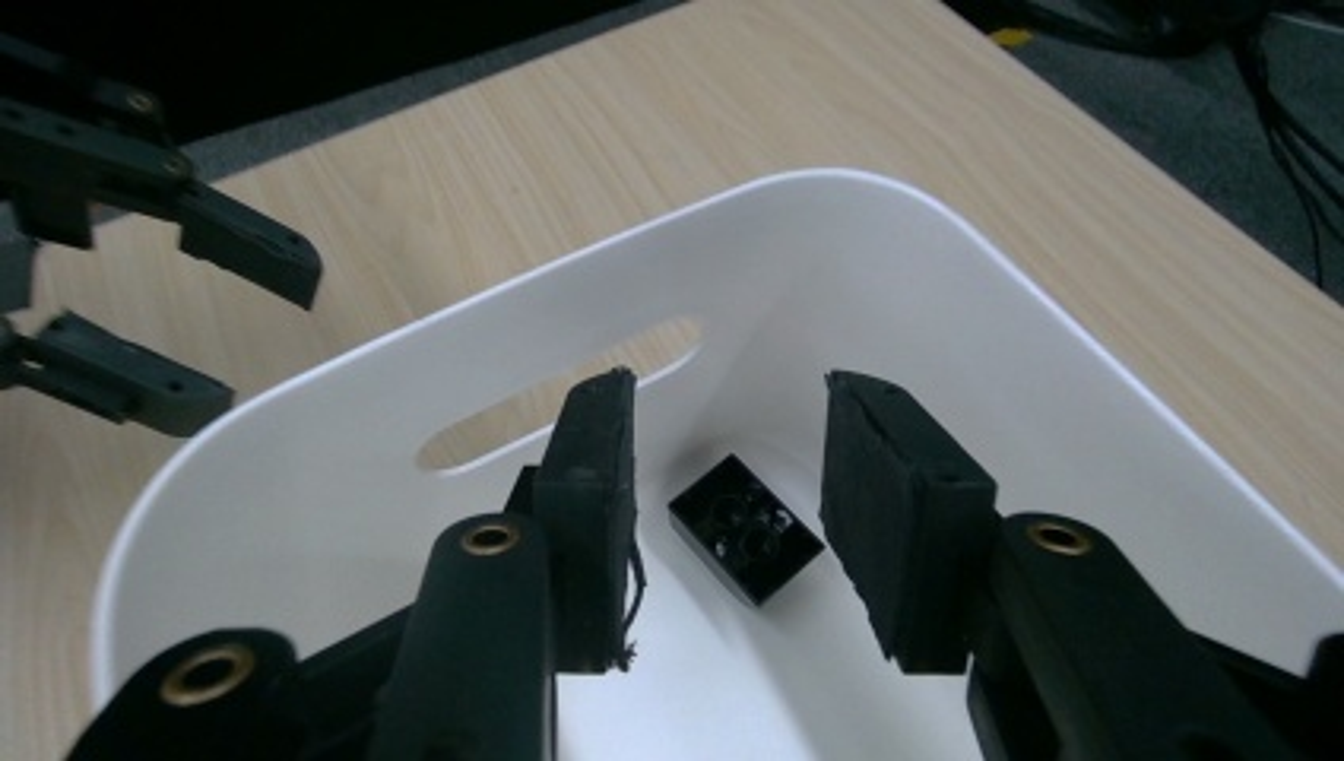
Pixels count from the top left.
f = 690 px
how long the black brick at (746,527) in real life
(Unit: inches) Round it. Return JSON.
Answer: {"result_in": 2}
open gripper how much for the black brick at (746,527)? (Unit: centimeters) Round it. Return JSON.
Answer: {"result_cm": 3}
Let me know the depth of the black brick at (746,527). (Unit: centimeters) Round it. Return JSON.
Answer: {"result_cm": 23}
